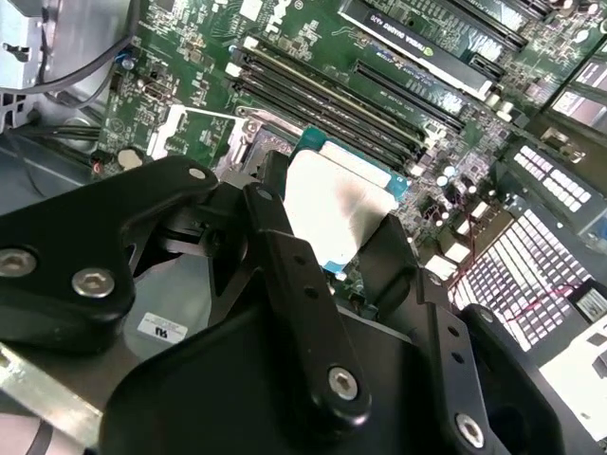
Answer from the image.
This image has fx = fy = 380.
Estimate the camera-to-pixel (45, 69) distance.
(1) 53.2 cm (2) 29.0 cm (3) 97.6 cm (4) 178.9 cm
(2) 29.0 cm
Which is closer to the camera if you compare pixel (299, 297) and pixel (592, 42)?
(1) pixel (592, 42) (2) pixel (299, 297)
(2) pixel (299, 297)
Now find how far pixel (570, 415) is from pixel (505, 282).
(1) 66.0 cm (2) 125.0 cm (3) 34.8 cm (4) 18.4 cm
(4) 18.4 cm
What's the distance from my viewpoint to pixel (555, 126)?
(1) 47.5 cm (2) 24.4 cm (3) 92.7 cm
(2) 24.4 cm
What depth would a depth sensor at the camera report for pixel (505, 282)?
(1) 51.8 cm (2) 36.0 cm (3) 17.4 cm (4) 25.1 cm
(4) 25.1 cm
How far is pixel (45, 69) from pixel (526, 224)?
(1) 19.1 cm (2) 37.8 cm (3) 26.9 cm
(2) 37.8 cm
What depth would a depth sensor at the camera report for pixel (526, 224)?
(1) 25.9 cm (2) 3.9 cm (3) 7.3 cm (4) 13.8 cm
(1) 25.9 cm
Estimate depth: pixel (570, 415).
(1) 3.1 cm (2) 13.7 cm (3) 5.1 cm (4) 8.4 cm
(4) 8.4 cm
